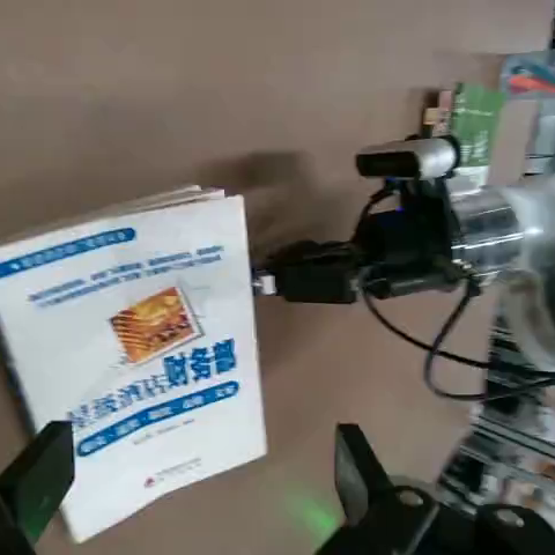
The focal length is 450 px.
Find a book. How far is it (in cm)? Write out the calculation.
Position in the image: (121, 309)
Edges: (20, 397), (254, 323)
Span in pixels = √((254 − 20)² + (397 − 323)²) = 245 px
True span ≈ 18.1 cm
Distance from the camera = focal length × true span ÷ span in pixels = 450 × 18.1 ÷ 245 = 33.2 cm
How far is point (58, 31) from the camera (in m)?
0.259
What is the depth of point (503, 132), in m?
0.836
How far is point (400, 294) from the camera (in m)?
0.366
